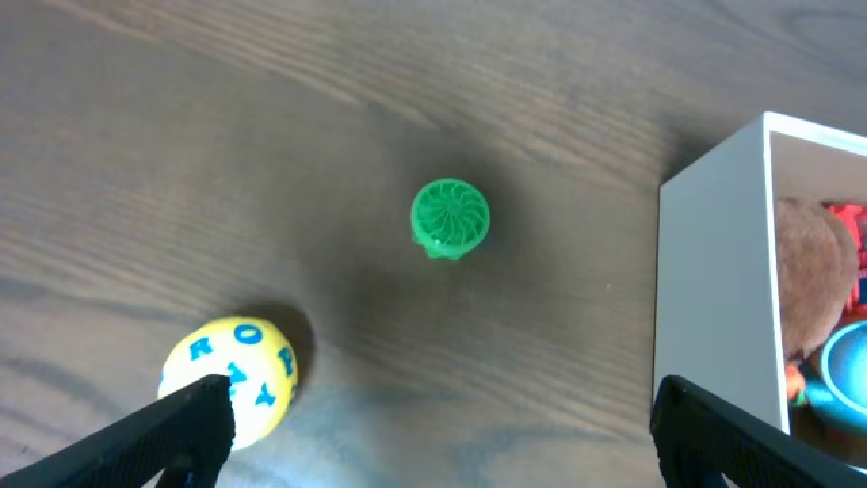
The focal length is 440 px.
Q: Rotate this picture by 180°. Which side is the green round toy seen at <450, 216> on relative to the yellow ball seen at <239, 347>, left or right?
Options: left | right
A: left
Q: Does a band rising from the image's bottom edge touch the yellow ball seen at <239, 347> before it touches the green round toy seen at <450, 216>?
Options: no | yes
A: yes
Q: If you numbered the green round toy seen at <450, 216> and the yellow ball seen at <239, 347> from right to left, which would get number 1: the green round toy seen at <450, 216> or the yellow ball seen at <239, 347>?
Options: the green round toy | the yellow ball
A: the green round toy
